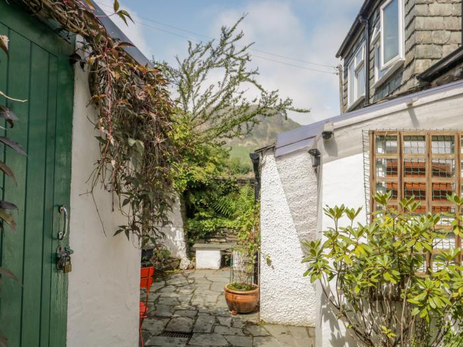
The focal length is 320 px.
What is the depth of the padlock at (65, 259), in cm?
214.3
